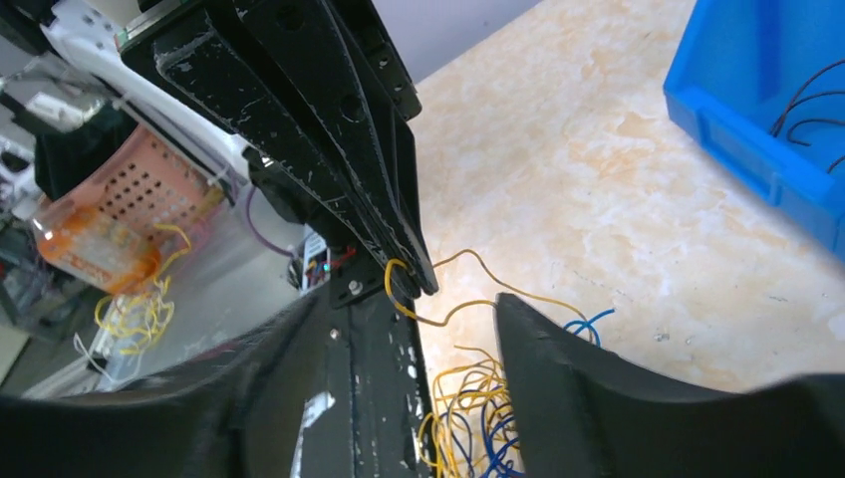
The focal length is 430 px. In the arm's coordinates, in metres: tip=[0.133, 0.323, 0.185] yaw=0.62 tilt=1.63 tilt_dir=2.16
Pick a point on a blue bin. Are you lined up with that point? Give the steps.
Blue bin: at (758, 44)
Spot straight below the gripper: (559, 450)
Offset right in the picture ≈ 0.204 m
Offset up in the picture ≈ 0.205 m
Picture right, in the arm's axes = (cos(yaw), sin(yaw)) = (cos(0.62), sin(0.62)) = (0.814, 0.581)
Picture up, in the arm's axes = (-sin(yaw), cos(yaw)) = (-0.581, 0.814)
Move = offset right × picture right + offset up × picture up = 0.204 × (0.814, 0.581) + 0.205 × (-0.581, 0.814) = (0.047, 0.285) m
Target = tip + move = (0.133, 0.323) + (0.047, 0.285) = (0.180, 0.608) m
Length of the move = √(0.047² + 0.285²) = 0.289 m
Lined up (within 0.02 m)? 0.289 ≥ 0.02, so no
